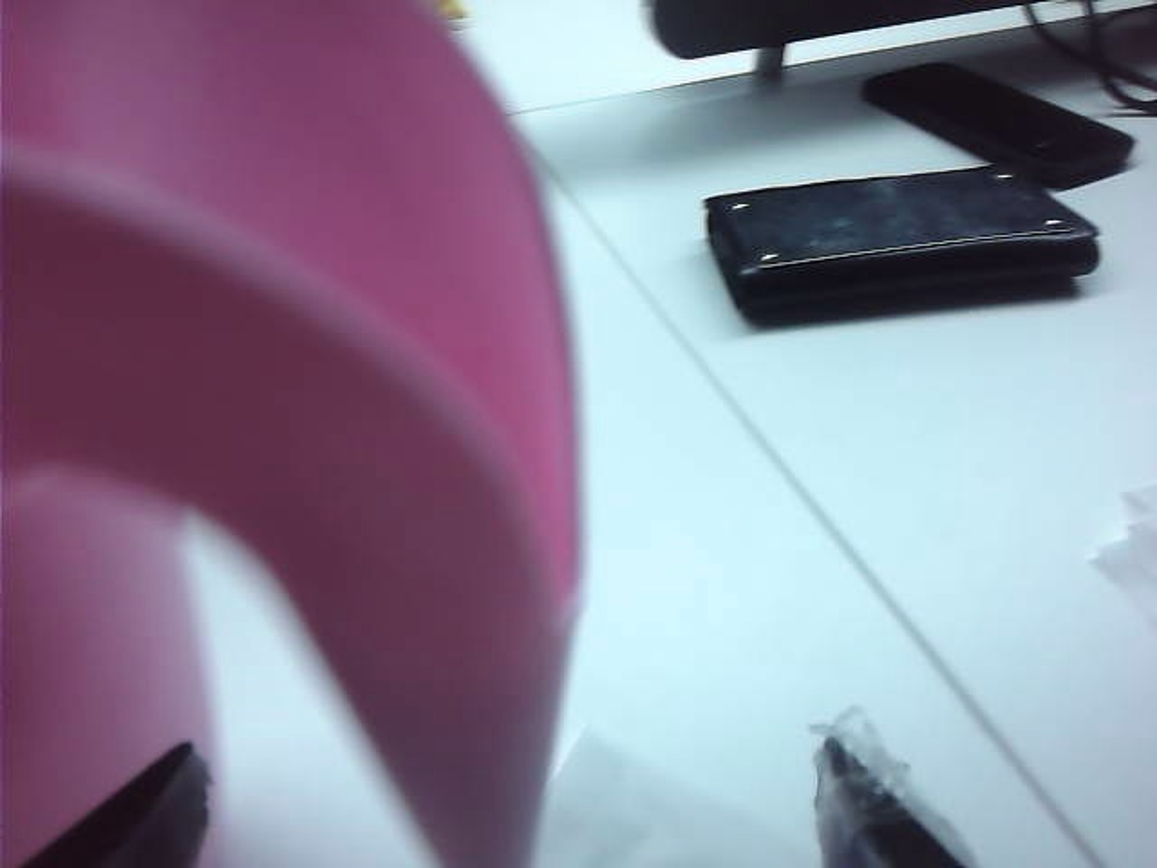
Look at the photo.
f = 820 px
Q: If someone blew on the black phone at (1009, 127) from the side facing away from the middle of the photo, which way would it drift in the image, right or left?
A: left
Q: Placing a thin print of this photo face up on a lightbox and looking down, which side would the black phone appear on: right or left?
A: right
